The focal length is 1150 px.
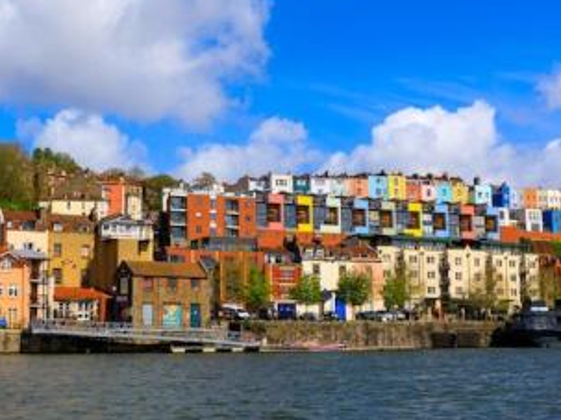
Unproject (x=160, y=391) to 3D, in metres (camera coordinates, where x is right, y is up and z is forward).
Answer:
(-5.17, -7.81, 49.22)

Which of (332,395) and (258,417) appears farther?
(332,395)

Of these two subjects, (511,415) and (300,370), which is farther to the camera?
(300,370)

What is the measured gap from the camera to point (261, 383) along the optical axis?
55.4 meters

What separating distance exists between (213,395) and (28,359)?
2829 centimetres

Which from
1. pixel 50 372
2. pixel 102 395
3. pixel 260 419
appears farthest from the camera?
pixel 50 372

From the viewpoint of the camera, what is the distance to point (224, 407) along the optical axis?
4288 cm

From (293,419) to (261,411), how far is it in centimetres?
245

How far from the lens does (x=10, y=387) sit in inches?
1938

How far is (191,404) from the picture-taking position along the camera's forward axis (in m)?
43.8

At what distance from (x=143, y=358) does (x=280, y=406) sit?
36.3 metres

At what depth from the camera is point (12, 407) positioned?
40.5m

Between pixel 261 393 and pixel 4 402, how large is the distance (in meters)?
12.1

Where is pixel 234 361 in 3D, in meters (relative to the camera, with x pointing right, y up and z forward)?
(-3.12, -10.18, 77.18)

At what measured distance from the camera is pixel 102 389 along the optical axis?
49.2 m

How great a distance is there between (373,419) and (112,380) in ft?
61.8

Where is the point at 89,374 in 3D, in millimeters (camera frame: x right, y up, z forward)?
(-9806, -8499, 58610)

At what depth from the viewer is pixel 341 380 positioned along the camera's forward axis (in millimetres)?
59063

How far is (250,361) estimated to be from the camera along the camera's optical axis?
77424 millimetres

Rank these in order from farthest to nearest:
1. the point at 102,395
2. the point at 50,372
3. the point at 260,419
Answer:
the point at 50,372
the point at 102,395
the point at 260,419

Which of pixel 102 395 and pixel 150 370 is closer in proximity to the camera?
pixel 102 395

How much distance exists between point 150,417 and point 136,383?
1460 centimetres

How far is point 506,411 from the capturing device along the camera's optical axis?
43544 millimetres
